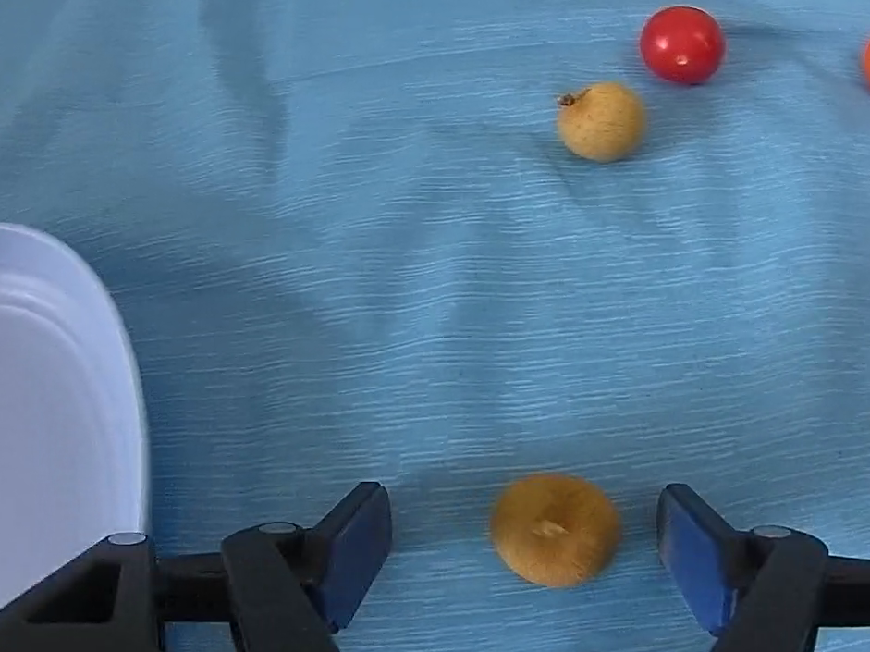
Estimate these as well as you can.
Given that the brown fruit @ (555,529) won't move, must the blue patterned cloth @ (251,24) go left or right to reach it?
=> right
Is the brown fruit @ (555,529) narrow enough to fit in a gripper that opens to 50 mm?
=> yep
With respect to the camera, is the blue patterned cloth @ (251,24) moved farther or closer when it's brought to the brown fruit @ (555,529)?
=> closer
